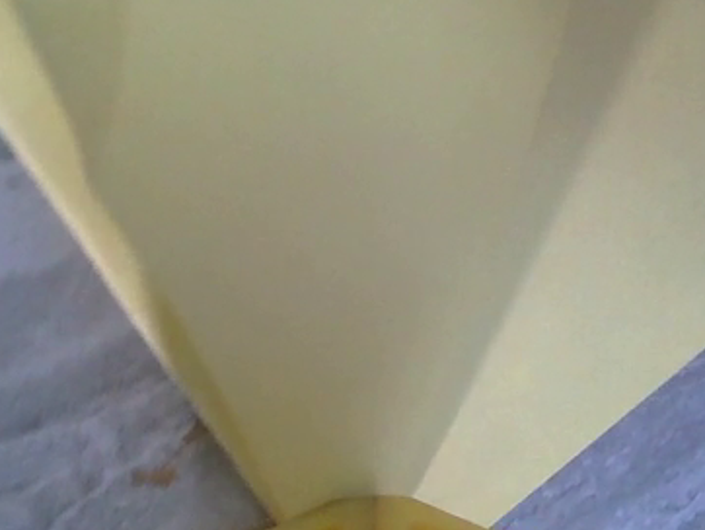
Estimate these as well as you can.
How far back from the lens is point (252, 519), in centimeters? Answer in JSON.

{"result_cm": 9}

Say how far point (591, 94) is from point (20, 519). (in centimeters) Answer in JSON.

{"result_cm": 8}

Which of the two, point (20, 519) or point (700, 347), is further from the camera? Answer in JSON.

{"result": "point (700, 347)"}

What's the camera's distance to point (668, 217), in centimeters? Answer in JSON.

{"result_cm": 10}

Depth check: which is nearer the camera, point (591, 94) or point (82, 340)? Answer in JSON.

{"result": "point (82, 340)"}

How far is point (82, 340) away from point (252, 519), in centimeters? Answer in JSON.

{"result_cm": 3}

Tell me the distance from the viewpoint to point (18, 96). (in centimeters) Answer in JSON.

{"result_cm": 6}

